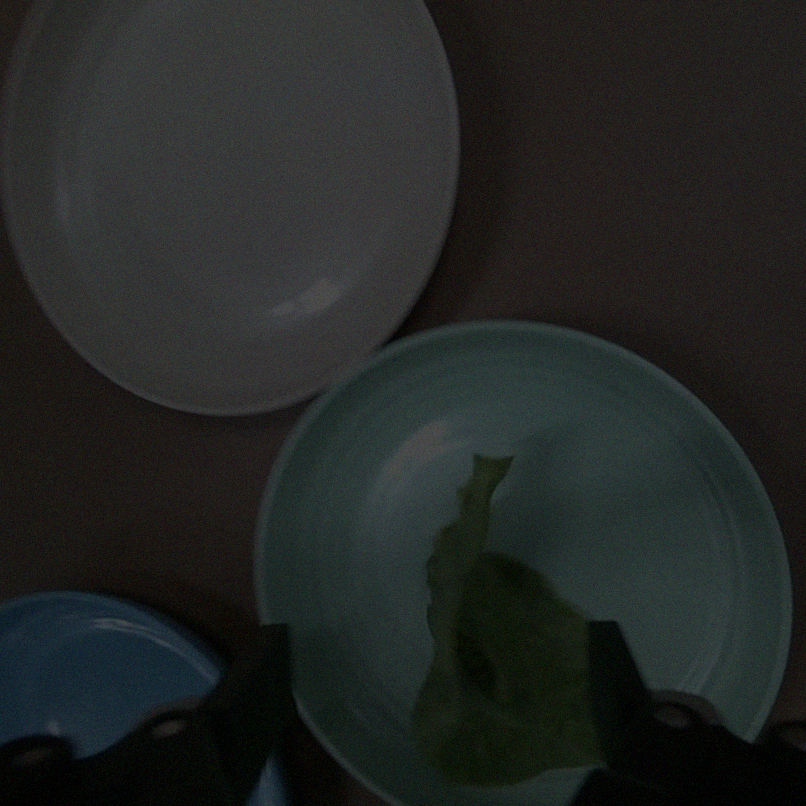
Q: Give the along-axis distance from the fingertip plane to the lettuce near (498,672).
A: 48 millimetres
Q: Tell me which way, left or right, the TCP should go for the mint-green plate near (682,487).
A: Right
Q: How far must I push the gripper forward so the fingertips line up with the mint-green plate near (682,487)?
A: 65 millimetres
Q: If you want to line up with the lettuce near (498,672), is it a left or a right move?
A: Right
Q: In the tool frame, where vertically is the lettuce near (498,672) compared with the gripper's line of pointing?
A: Down: 35 millimetres
